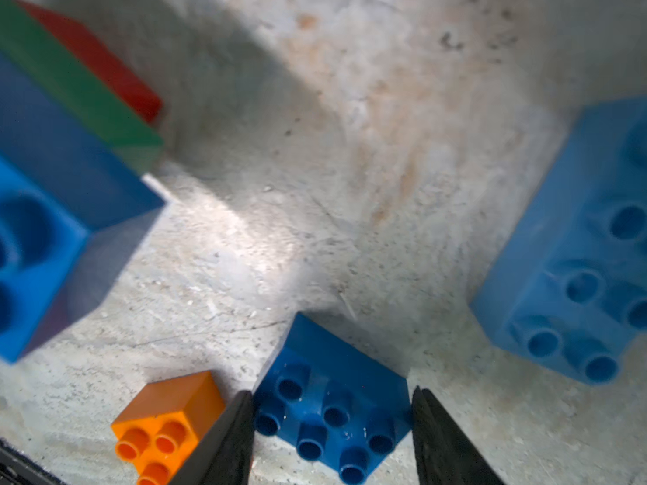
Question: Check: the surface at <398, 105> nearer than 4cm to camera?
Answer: no

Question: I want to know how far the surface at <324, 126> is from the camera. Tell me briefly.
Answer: The camera depth at the surface at <324, 126> is 8.8cm.

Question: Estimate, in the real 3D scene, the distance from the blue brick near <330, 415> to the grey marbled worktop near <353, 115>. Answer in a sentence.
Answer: The distance from the blue brick near <330, 415> to the grey marbled worktop near <353, 115> is 8.5cm.

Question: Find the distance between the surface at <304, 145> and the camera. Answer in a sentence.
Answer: From where the picture was taken, the surface at <304, 145> is about 9.0cm away.

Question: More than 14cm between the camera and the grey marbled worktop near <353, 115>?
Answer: no

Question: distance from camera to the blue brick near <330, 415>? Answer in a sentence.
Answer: From the lens, the blue brick near <330, 415> is about 9.1cm away.

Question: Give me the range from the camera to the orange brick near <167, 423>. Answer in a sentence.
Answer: The camera is separated from the orange brick near <167, 423> by 10.5cm.

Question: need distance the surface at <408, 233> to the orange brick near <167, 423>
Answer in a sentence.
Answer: The surface at <408, 233> and the orange brick near <167, 423> sit about 10.4cm from each other.

